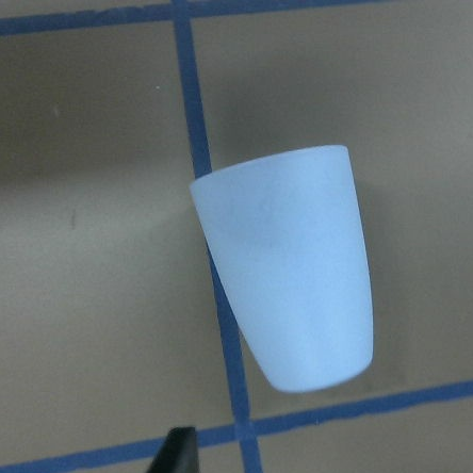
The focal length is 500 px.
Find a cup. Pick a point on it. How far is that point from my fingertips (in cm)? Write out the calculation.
Where the fingertips would meet: pixel (344, 435), depth ≈ 16.0 cm
Cup: pixel (278, 213), depth ≈ 21.2 cm
Forward = object depth − fingertip depth = 21.2 − 16.0 = 5.2 cm
Right of the fingertips ≈ -2.4 cm
Down from the fingertips ≈ -7.7 cm
Total distance = √(forward² + right² + down²) = √(5.2² + (-2.4)² + (-7.7)²) = 9.6 cm
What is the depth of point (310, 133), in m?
0.29
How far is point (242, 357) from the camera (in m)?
0.28
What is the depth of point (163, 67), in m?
0.28
